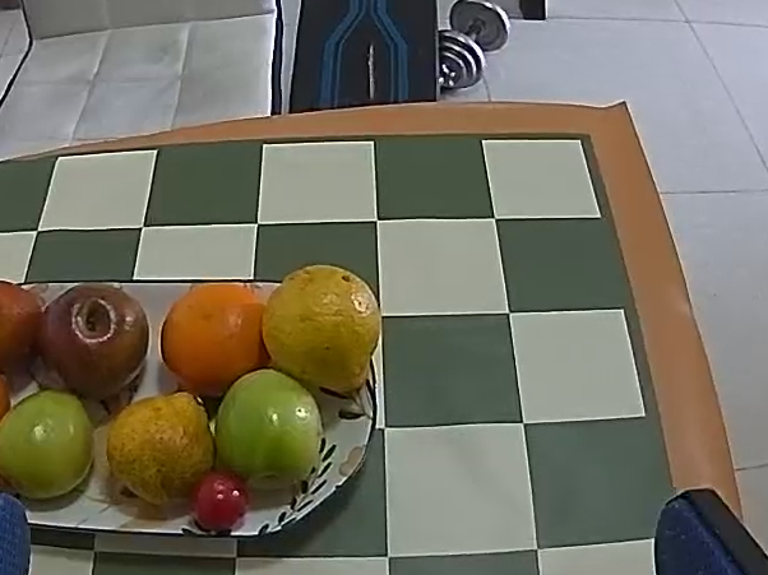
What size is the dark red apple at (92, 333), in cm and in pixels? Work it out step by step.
Physical size ≈ 6.1 cm
Endpoints: (65, 292), (127, 385)
Apparent size = √((127 - 65)² + (385 - 292)²) = 112 px
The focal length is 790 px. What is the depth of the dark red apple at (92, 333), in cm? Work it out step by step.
Depth = focal length × physical size / apparent size = 790 × 6.1 / 112 = 43.0 cm
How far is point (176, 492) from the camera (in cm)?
37.3
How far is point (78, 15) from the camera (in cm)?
112.8
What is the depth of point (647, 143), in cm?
155.2
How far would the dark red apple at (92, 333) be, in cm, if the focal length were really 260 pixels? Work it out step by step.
Depth = focal length × physical size / apparent size = 260 × 6.1 / 112 = 14.2 cm
